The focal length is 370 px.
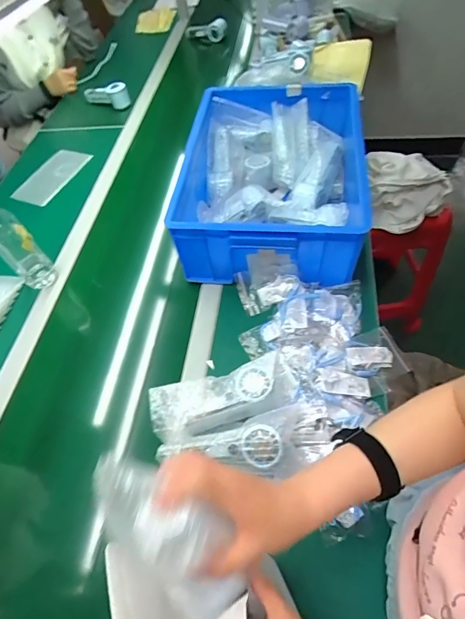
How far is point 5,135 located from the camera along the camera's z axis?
1443 millimetres

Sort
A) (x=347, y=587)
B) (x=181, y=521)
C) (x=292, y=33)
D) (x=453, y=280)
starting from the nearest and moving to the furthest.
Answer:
(x=181, y=521), (x=347, y=587), (x=292, y=33), (x=453, y=280)

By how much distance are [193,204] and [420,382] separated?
0.991 meters

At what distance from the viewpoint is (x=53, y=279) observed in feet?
2.642

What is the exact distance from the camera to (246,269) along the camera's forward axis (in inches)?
28.04

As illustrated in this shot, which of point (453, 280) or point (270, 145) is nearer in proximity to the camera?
point (270, 145)

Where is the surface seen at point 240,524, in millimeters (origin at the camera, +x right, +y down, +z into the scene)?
(6, 168, 289)

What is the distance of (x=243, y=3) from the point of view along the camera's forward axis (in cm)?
172.0

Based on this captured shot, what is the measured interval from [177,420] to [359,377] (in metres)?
0.298

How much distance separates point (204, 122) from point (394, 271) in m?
1.389

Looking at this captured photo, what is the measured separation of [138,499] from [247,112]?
2.865ft

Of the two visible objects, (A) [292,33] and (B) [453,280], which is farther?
(B) [453,280]

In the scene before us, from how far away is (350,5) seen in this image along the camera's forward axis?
121.5 centimetres

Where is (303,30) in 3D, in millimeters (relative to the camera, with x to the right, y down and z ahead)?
(225, -893, 1181)

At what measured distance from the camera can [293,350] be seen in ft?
2.080

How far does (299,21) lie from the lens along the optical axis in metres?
1.184

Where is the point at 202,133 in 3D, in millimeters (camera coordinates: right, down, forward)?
(-67, -394, 824)

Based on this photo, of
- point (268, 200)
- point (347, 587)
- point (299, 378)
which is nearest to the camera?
point (347, 587)

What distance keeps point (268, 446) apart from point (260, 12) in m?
1.425

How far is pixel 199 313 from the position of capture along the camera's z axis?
71.8cm

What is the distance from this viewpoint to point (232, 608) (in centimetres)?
31.6

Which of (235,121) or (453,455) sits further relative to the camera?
(235,121)

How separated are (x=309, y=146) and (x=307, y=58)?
353 millimetres
